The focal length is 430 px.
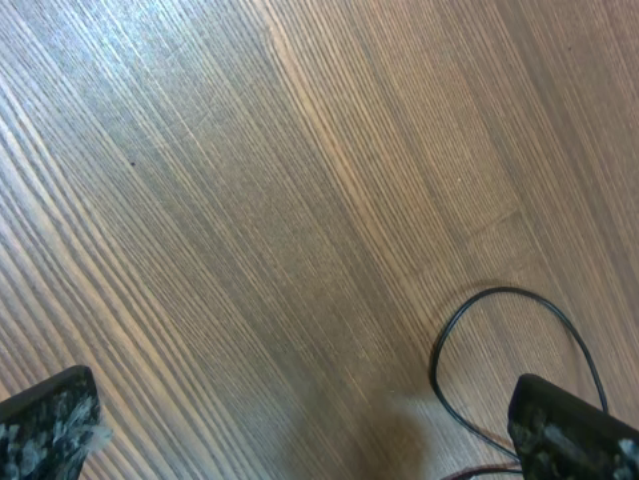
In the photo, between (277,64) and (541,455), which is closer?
(541,455)

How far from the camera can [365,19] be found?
241 mm

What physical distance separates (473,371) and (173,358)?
0.633 feet

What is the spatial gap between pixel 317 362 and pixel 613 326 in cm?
22.0

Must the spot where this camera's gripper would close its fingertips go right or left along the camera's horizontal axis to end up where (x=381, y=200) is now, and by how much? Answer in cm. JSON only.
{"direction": "right", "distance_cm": 4.0}

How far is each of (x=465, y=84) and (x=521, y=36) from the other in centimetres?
4.8

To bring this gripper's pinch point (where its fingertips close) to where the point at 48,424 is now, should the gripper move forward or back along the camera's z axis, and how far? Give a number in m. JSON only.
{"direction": "back", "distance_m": 0.019}

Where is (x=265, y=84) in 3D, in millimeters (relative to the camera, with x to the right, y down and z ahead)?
(-29, -84, 232)

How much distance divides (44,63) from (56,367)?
0.156 metres

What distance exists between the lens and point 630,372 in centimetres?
32.5

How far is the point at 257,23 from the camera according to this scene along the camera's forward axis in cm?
22.7

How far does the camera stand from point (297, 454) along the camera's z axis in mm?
268

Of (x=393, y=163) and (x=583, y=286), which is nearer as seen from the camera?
(x=393, y=163)

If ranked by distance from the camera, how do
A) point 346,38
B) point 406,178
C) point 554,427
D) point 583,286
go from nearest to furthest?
point 554,427
point 346,38
point 406,178
point 583,286

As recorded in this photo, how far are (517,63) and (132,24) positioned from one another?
22.2cm

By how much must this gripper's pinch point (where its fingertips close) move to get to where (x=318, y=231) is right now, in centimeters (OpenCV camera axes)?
(0.3, -3.9, 15.6)

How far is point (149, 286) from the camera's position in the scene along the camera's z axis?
0.763 feet

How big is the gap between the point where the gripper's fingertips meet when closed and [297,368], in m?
0.171

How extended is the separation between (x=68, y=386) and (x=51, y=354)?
173 millimetres

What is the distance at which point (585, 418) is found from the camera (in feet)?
0.243

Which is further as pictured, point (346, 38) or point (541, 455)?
point (346, 38)

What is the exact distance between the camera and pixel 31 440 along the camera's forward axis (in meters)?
0.073

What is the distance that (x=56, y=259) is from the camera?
0.718ft

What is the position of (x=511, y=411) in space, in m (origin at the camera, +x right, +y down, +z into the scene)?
(0.043, 0.039, 0.098)

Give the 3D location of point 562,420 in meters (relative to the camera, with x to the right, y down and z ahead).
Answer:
(0.044, 0.033, 0.079)

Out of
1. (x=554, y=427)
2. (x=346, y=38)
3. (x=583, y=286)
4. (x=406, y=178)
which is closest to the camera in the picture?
(x=554, y=427)

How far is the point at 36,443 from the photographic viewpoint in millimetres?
74
